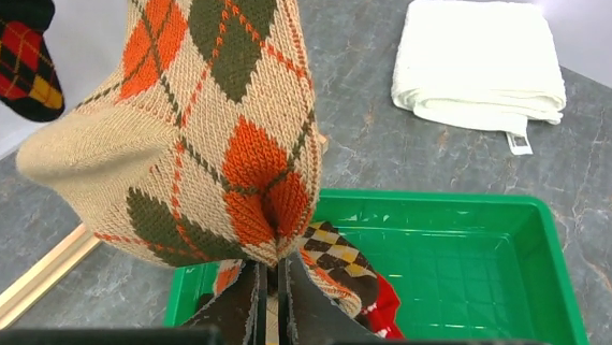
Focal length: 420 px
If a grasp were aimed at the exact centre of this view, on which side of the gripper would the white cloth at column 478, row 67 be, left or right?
Right

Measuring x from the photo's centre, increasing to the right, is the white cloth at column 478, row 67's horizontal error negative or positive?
Positive

